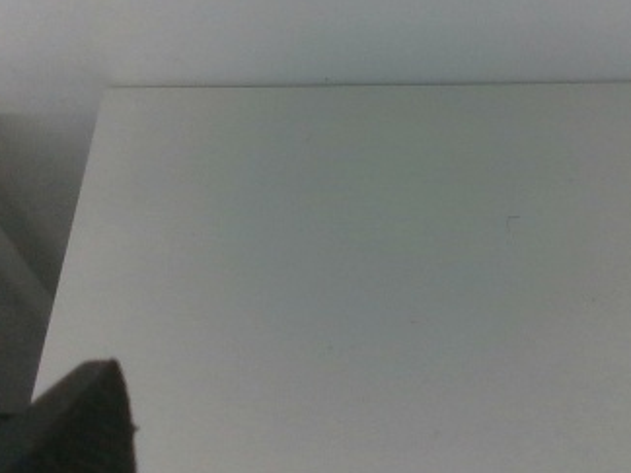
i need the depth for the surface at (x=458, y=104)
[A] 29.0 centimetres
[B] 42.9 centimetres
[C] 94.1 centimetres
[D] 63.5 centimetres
D
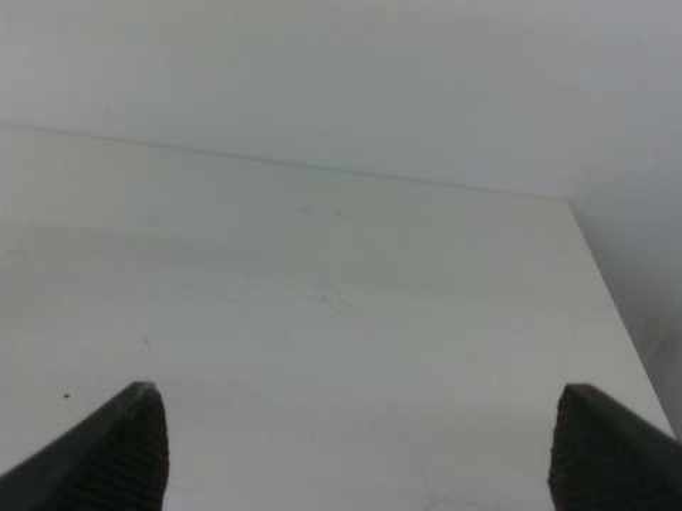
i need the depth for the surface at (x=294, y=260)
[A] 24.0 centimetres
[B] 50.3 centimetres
B
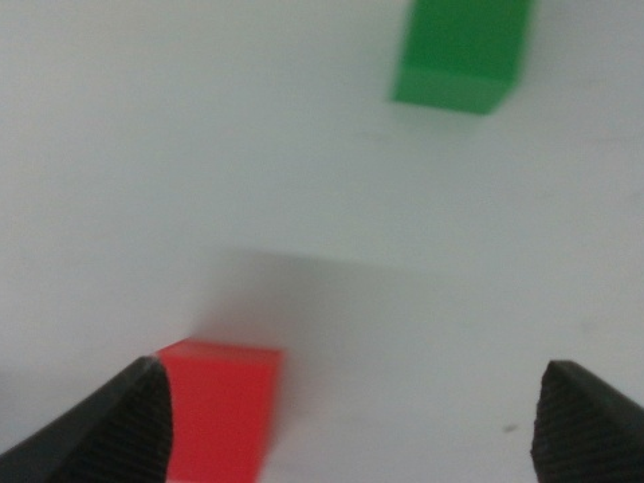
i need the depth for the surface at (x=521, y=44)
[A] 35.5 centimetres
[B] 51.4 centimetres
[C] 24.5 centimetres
C
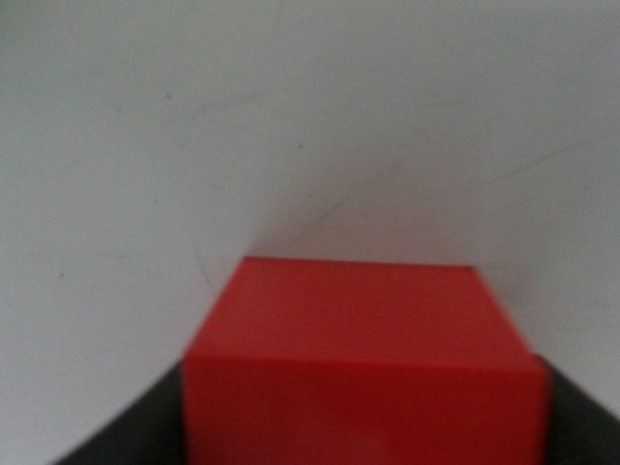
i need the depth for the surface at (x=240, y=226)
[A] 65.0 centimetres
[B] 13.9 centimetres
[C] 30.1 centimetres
B
